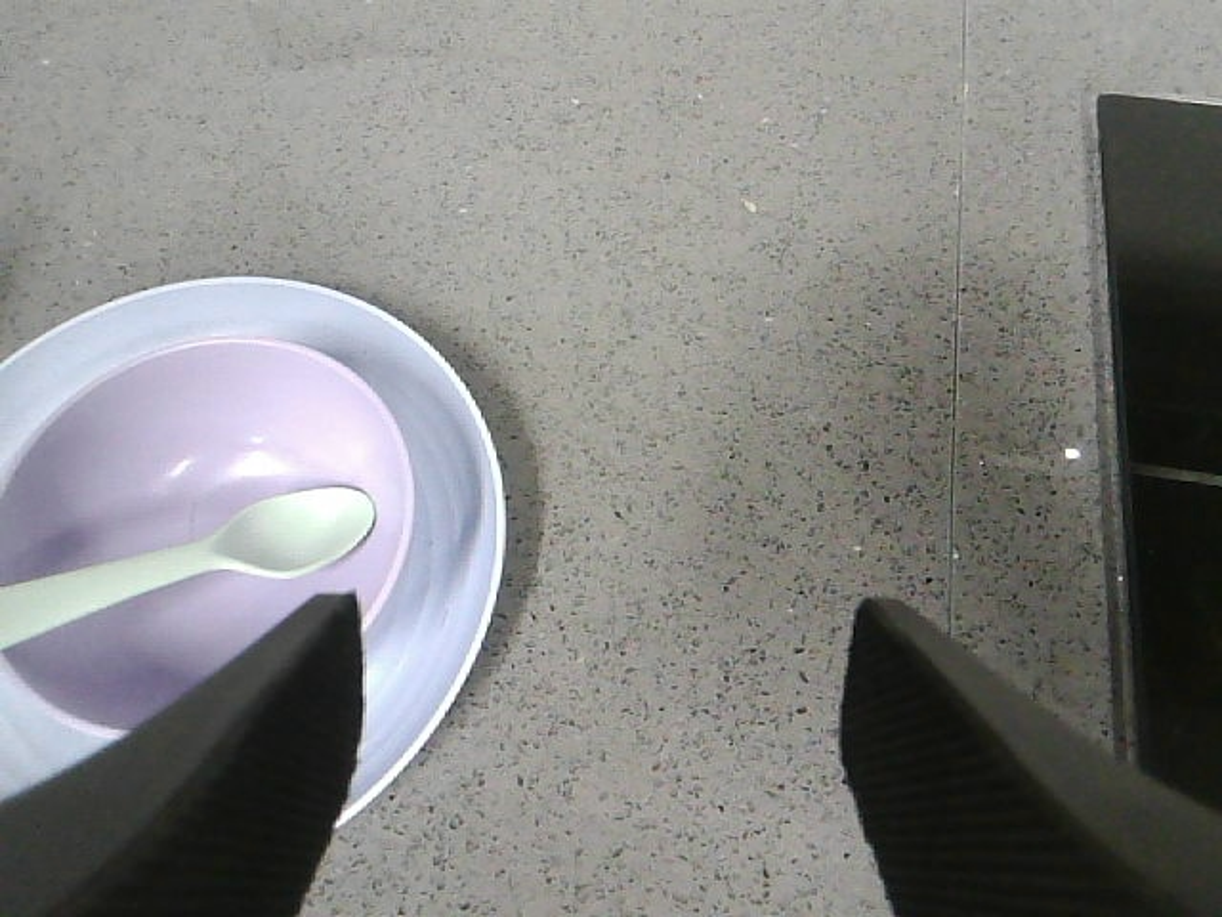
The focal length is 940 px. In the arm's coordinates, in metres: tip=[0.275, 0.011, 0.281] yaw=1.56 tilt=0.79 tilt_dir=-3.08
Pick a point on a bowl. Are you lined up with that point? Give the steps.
Bowl: at (205, 428)
Going straight down, the gripper lands at: (636, 783)
Offset right in the picture ≈ -0.158 m
Offset up in the picture ≈ 0.119 m
Picture right, in the arm's axes = (cos(yaw), sin(yaw)) = (cos(1.56), sin(1.56)) = (0.011, 1.000)
Picture up, in the arm's axes = (-sin(yaw), cos(yaw)) = (-1.000, 0.011)
Move = offset right * picture right + offset up * picture up = -0.158 * (0.011, 1.000) + 0.119 * (-1.000, 0.011) = (-0.121, -0.157) m
Goal = tip + move = (0.275, 0.011) + (-0.121, -0.157) = (0.154, -0.146) m
Length of the move = sqrt((-0.121)^2 + (-0.157)^2) = 0.198 m
Lined up (within 0.02 m)? 0.198 >= 0.02, so no
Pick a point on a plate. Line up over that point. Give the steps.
Plate: at (422, 644)
Going straight down, the gripper lands at: (636, 783)
Offset right in the picture ≈ -0.074 m
Offset up in the picture ≈ 0.044 m
Picture right, in the arm's axes = (cos(yaw), sin(yaw)) = (cos(1.56), sin(1.56)) = (0.011, 1.000)
Picture up, in the arm's axes = (-sin(yaw), cos(yaw)) = (-1.000, 0.011)
Move = offset right * picture right + offset up * picture up = -0.074 * (0.011, 1.000) + 0.044 * (-1.000, 0.011) = (-0.045, -0.074) m
Goal = tip + move = (0.275, 0.011) + (-0.045, -0.074) = (0.230, -0.063) m
Length of the move = sqrt((-0.045)^2 + (-0.074)^2) = 0.087 m
Lined up before the move (within 0.02 m)? 0.087 >= 0.02, so no
